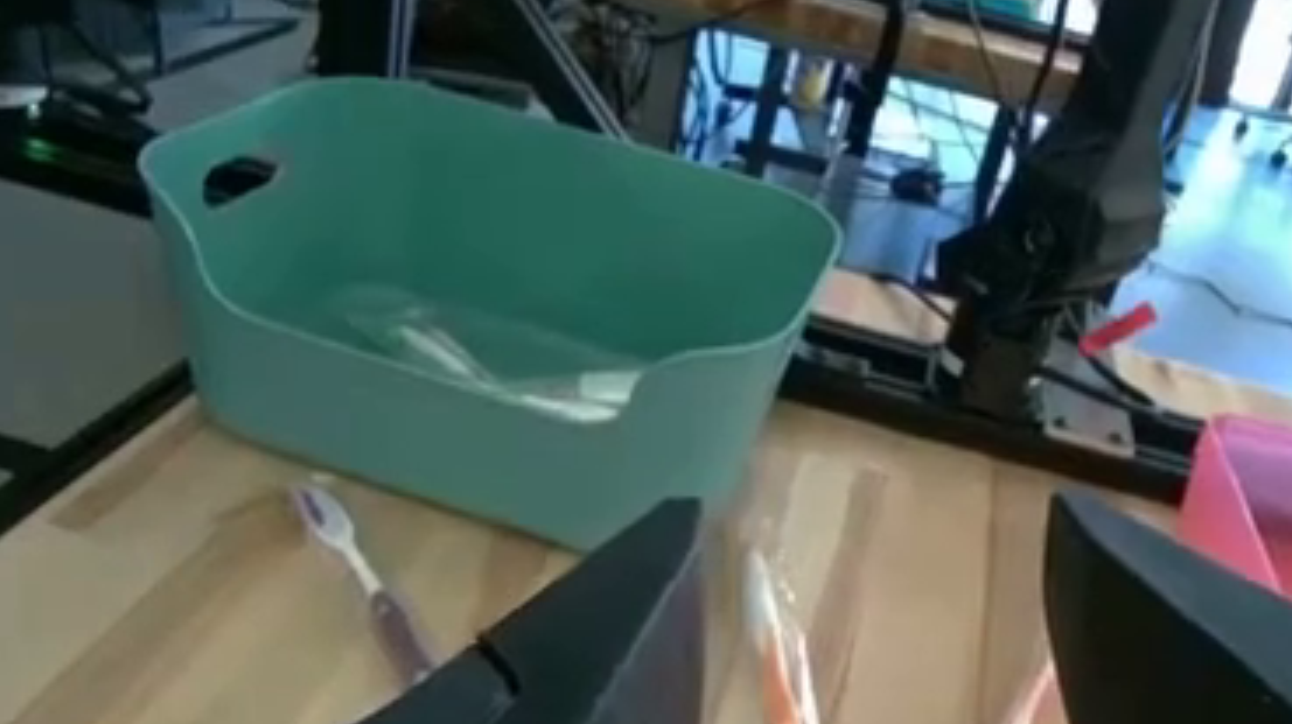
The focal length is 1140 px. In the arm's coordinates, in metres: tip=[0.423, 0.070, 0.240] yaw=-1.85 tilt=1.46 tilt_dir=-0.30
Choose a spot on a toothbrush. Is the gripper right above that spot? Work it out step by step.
Toothbrush: pixel (320, 508)
Where the gripper would land: below the picture
Error right in the picture ≈ -0.165 m
Error up in the picture ≈ 0.291 m
Picture right, in the arm's axes = (cos(yaw), sin(yaw)) = (cos(-1.85), sin(-1.85)) = (-0.276, -0.961)
Picture up, in the arm's axes = (-sin(yaw), cos(yaw)) = (0.961, -0.276)
Move = error right × picture right + error up × picture up = -0.165 × (-0.276, -0.961) + 0.291 × (0.961, -0.276) = (0.325, 0.078) m
Target = tip + move = (0.423, 0.070) + (0.325, 0.078) = (0.748, 0.148) m
Length of the move = √(0.325² + 0.078²) = 0.334 m
Lined up (within 0.02 m)? 0.334 ≥ 0.02, so no
